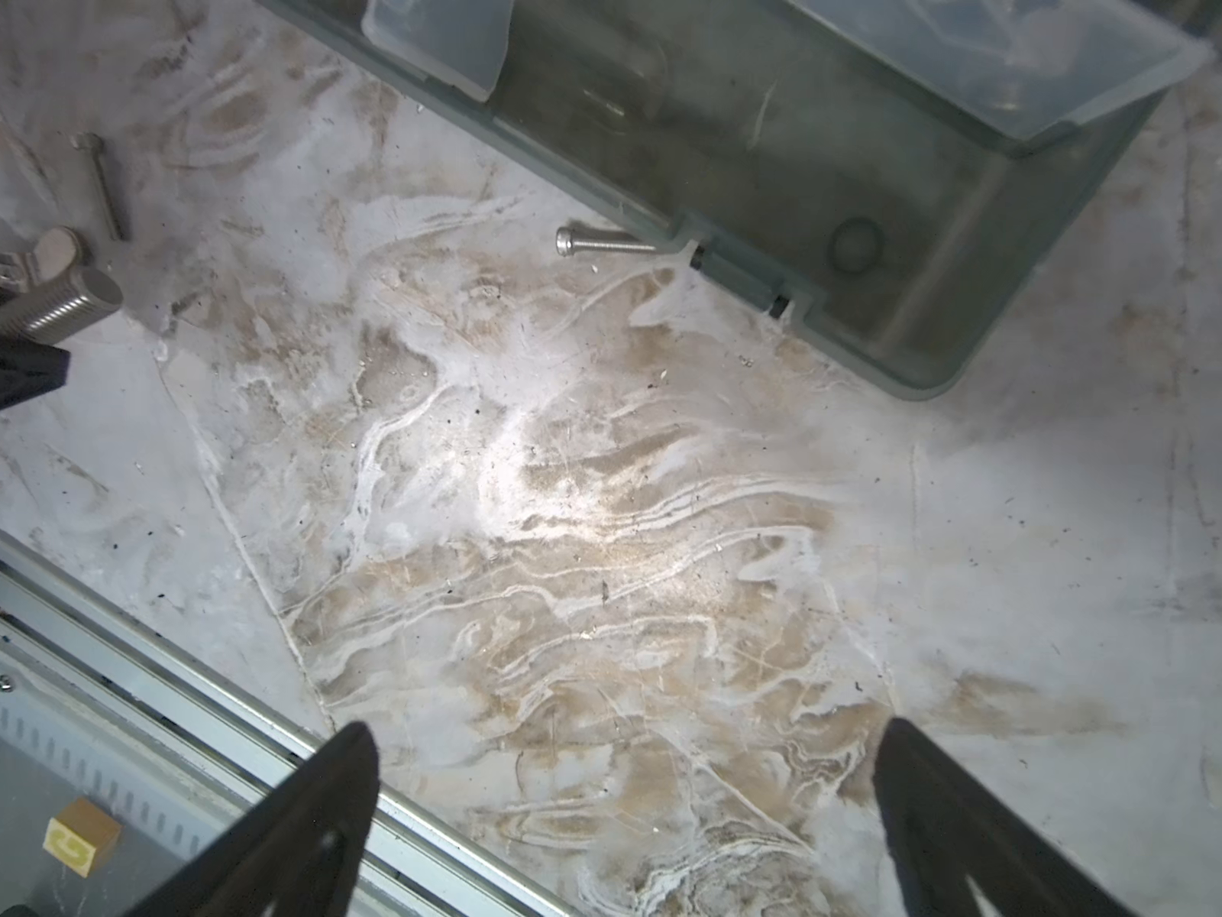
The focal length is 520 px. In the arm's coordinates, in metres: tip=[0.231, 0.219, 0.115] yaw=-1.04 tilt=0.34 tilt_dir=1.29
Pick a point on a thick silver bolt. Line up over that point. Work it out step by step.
Thick silver bolt: pixel (575, 237)
Spot straight below the gripper: (687, 538)
Error right in the image: about -0.037 m
Error up in the image: about 0.097 m
Image right, in the arm's axes = (cos(yaw), sin(yaw)) = (cos(-1.04), sin(-1.04)) = (0.506, -0.862)
Image up, in the arm's axes = (-sin(yaw), cos(yaw)) = (0.862, 0.506)
Move = error right * image right + error up * image up = -0.037 * (0.506, -0.862) + 0.097 * (0.862, 0.506) = (0.065, 0.081) m
Target = tip + move = (0.231, 0.219) + (0.065, 0.081) = (0.296, 0.300) m
Length of the move = sqrt(0.065^2 + 0.081^2) = 0.104 m
Lined up before moving (within 0.02 m)? 0.104 >= 0.02, so no
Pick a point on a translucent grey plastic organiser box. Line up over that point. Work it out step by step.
Translucent grey plastic organiser box: pixel (733, 131)
Spot straight below the gripper: (687, 538)
Error right in the image: about 0.012 m
Error up in the image: about 0.124 m
Image right, in the arm's axes = (cos(yaw), sin(yaw)) = (cos(-1.04), sin(-1.04)) = (0.506, -0.862)
Image up, in the arm's axes = (-sin(yaw), cos(yaw)) = (0.862, 0.506)
Move = error right * image right + error up * image up = 0.012 * (0.506, -0.862) + 0.124 * (0.862, 0.506) = (0.113, 0.052) m
Target = tip + move = (0.231, 0.219) + (0.113, 0.052) = (0.344, 0.271) m
Length of the move = sqrt(0.113^2 + 0.052^2) = 0.124 m
Lined up before moving (within 0.02 m)? 0.124 >= 0.02, so no
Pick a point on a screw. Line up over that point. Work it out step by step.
Screw: pixel (86, 141)
Spot straight below the gripper: (687, 538)
Error right in the image: about -0.234 m
Error up in the image: about 0.137 m
Image right, in the arm's axes = (cos(yaw), sin(yaw)) = (cos(-1.04), sin(-1.04)) = (0.506, -0.862)
Image up, in the arm's axes = (-sin(yaw), cos(yaw)) = (0.862, 0.506)
Move = error right * image right + error up * image up = -0.234 * (0.506, -0.862) + 0.137 * (0.862, 0.506) = (0.000, 0.271) m
Target = tip + move = (0.231, 0.219) + (0.000, 0.271) = (0.231, 0.490) m
Length of the move = sqrt(0.000^2 + 0.271^2) = 0.271 m
Lined up before moving (within 0.02 m)? 0.271 >= 0.02, so no
